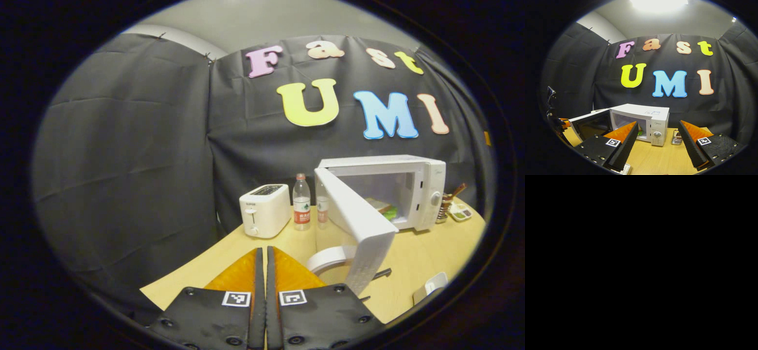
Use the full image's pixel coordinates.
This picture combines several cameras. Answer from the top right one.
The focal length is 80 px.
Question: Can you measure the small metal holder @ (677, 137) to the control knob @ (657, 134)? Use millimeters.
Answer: Approximately 128mm.

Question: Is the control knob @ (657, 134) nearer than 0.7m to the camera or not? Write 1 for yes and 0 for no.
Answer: 1

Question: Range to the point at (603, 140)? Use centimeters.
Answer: About 6.7cm from the camera.

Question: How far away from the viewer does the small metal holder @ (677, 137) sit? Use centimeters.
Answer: 33.3cm, roughly.

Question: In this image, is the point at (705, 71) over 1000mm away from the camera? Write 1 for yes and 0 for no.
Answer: 0

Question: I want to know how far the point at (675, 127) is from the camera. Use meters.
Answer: 0.616m or so.

